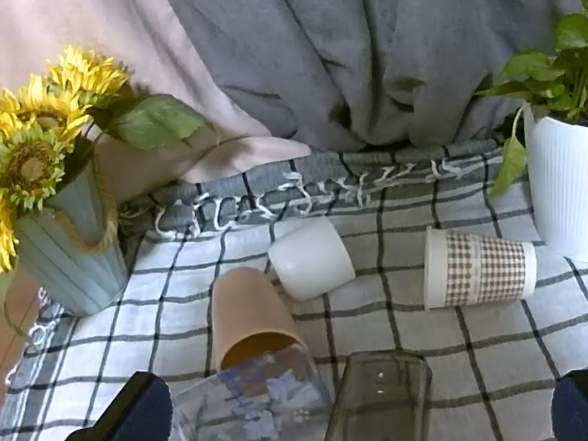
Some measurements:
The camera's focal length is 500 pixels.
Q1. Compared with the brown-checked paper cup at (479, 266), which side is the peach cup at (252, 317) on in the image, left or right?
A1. left

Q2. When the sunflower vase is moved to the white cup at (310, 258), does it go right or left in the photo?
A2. right

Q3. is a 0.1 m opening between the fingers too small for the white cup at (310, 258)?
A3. Nope.

